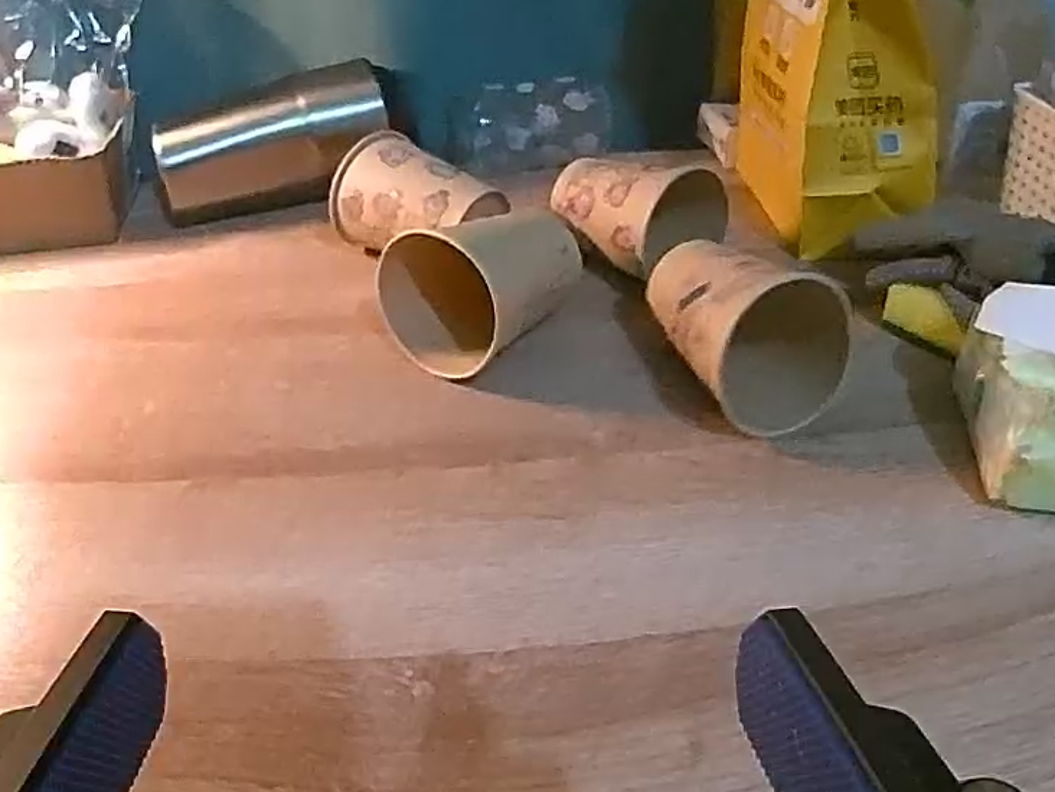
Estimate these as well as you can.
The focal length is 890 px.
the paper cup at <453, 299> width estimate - 9.8cm
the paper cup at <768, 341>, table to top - 6.5cm
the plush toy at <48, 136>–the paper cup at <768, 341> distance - 46.5cm
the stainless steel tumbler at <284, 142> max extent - 15.3cm
